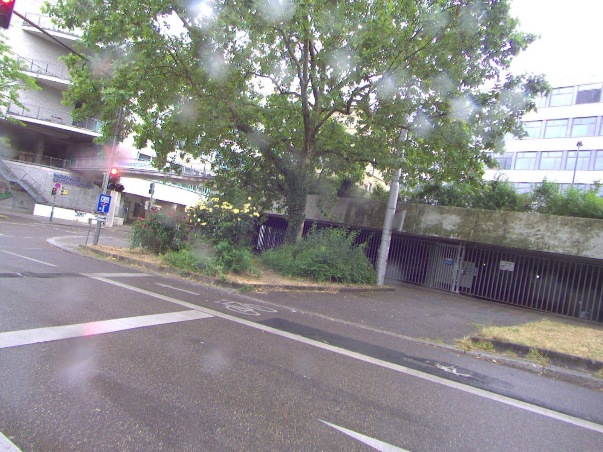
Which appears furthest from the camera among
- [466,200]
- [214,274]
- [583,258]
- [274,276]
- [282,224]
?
[282,224]

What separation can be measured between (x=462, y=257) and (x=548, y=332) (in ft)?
33.2

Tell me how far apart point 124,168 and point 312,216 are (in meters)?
18.0

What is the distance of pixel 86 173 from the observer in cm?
3727

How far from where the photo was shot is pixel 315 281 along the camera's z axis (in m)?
12.6

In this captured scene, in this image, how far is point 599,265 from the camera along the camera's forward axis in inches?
701

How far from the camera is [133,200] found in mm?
49947

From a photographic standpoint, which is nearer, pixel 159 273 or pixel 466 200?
pixel 159 273

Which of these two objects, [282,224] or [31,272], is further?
[282,224]

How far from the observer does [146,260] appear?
473 inches

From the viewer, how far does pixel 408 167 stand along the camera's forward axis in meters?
11.8

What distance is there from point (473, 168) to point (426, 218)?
27.7 ft

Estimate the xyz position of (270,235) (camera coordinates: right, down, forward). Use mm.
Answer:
(-2962, 900, 35122)

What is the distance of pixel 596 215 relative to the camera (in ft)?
49.8

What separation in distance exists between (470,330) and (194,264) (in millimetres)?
7365

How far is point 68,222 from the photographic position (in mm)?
33791

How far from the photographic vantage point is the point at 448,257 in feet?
63.1

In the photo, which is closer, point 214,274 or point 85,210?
point 214,274

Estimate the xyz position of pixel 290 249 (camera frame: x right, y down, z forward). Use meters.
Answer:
(-0.42, 0.91, 14.51)

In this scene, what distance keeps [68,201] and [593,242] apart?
42.1 meters

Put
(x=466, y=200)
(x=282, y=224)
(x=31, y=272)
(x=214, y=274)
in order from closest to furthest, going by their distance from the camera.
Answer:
(x=31, y=272), (x=214, y=274), (x=466, y=200), (x=282, y=224)

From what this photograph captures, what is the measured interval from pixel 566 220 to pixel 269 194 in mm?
12648

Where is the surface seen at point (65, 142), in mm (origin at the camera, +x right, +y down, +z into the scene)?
(-27431, -9348, 43018)
